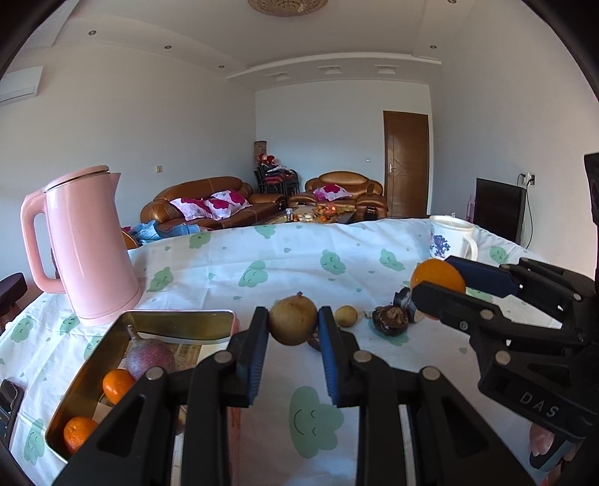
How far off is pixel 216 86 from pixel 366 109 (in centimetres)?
272.9

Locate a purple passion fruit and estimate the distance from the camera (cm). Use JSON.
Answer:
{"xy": [150, 357], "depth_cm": 15.6}

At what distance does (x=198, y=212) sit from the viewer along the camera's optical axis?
2.25 metres

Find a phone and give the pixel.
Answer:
[8, 402]

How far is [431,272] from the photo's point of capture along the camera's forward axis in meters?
0.12

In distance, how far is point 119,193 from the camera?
1.91 m

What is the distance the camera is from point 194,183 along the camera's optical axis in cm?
276.0

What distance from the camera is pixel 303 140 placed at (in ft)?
13.31

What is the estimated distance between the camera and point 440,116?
8.900 feet

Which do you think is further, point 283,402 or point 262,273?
point 262,273

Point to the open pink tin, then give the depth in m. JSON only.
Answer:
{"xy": [180, 318], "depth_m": 0.223}

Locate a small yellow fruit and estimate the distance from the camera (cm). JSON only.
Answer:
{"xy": [345, 316], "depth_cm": 25.7}

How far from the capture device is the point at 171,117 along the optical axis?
2.35 meters

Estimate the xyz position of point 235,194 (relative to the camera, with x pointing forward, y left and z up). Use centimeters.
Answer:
(307.7, 81.5, 86.8)

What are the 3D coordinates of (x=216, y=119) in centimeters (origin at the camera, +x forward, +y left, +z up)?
(316.1, 126.9, 225.7)

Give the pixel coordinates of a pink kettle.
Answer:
(88, 243)

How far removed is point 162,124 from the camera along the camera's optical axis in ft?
7.37

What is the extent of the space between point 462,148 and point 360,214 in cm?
182.3

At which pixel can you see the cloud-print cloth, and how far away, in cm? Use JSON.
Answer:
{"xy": [262, 269], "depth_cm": 39.3}

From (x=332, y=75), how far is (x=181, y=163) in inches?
121.74

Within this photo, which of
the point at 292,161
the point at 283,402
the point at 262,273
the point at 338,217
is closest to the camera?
the point at 283,402

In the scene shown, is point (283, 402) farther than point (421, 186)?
No

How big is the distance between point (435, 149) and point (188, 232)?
163.09 inches
